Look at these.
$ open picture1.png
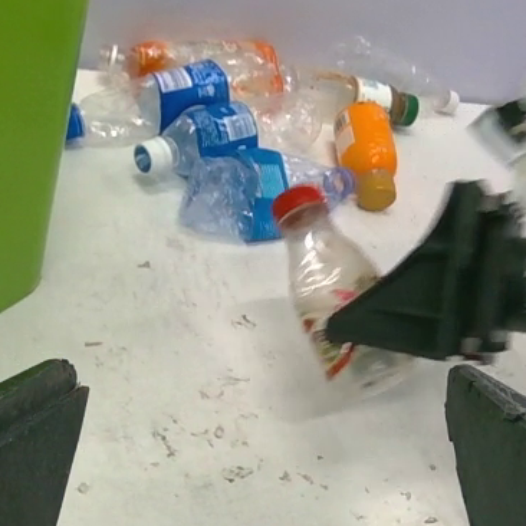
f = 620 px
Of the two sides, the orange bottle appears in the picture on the right.
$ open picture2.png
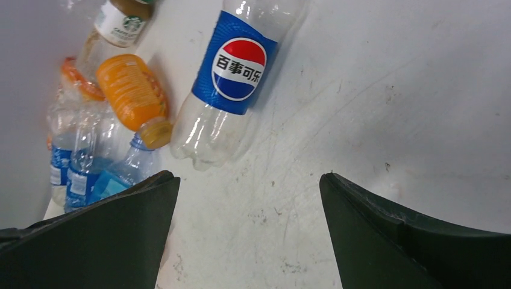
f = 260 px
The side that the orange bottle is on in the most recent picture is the left.
